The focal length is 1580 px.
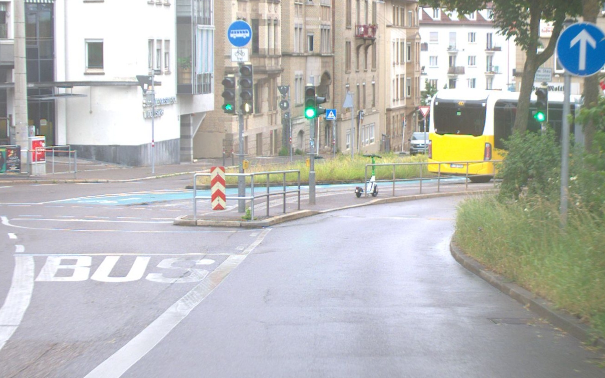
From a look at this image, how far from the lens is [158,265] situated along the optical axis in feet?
69.2

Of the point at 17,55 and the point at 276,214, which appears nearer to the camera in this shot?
the point at 276,214

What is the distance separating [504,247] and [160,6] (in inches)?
2102

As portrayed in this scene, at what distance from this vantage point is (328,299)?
16.8 metres

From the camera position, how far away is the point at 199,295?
17.2 meters

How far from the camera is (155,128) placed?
7175 cm

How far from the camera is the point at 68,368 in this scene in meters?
11.4

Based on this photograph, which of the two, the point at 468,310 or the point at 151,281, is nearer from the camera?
the point at 468,310

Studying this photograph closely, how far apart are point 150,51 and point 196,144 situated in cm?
973

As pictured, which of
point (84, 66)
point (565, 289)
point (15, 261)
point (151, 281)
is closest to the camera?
point (565, 289)

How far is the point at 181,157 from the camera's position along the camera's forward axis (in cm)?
7560

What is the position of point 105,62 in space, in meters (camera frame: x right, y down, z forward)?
(-9.59, -6.10, 77.31)

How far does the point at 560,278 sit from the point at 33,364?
19.4ft

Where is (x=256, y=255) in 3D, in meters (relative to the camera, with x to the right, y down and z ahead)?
(-0.68, 0.96, 23.06)

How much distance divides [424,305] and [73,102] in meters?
56.4

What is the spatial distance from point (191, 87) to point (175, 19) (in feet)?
12.7

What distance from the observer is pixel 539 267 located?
677 inches

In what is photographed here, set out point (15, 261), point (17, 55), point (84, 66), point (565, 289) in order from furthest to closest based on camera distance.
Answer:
point (84, 66) → point (17, 55) → point (15, 261) → point (565, 289)

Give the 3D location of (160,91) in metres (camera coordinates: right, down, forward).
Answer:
(-6.46, -4.38, 72.04)

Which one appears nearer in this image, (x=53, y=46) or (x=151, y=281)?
(x=151, y=281)

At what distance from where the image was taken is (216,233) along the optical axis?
91.5 ft

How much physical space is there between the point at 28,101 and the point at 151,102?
5.63m

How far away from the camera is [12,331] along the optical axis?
542 inches
